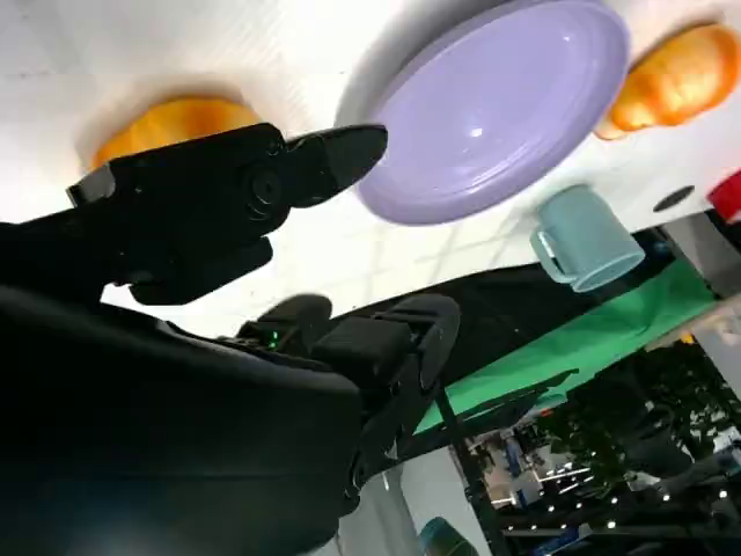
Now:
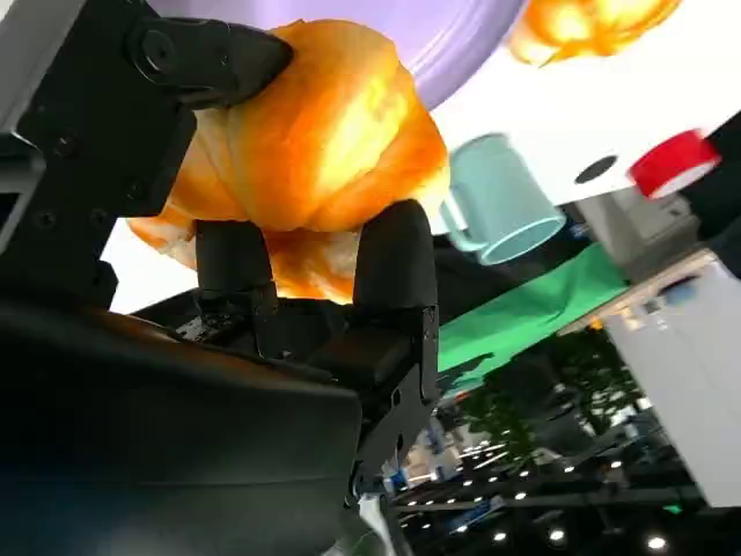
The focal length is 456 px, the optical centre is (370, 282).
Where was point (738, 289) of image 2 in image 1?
out of view
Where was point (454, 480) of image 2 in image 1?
[537, 505]
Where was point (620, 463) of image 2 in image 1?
[726, 493]
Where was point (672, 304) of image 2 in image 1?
out of view
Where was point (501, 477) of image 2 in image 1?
[589, 503]
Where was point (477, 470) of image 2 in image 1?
[561, 495]
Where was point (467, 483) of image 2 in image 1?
[551, 509]
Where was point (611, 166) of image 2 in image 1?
[689, 194]
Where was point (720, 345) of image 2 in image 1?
out of view
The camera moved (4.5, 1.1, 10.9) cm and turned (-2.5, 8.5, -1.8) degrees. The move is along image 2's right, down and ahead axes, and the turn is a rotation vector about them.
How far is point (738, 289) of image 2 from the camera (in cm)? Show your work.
Same point in image 1: out of view, so can't triangulate
Depth ≈ 188.5 cm
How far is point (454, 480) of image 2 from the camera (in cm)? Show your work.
Same point in image 1: (537, 505)
Lens distortion: small
Without the rotation = (537, 505) rotated by (2.5, -8.5, 1.8) degrees = (455, 476)
Disparity in y = 476 - 480 = -4 px, too small to triangulate
Depth ≈ 451.4 cm
